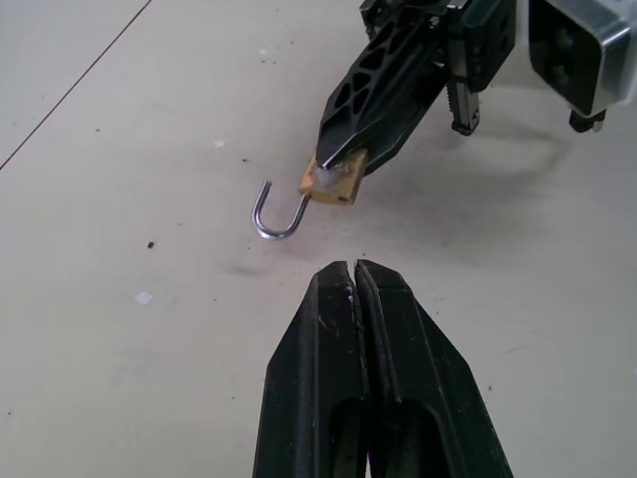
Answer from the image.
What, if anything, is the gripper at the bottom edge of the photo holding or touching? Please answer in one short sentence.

The gripper at the bottom edge does not appear to be holding or touching any object.

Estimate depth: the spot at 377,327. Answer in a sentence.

Measured from the camera, the spot at 377,327 is 7.1 cm away.

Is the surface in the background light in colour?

Yes, the background surface is light in colour.

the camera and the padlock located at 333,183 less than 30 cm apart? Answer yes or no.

Yes

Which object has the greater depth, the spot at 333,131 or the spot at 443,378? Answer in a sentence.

Of the spot at 333,131 and the spot at 443,378, the one sitting further away is the spot at 333,131.

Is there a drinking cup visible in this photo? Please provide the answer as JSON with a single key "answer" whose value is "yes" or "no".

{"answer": "no"}

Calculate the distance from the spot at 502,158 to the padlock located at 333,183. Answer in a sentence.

The estimated distance from the padlock located at 333,183 to the spot at 502,158 is 10.8 cm.

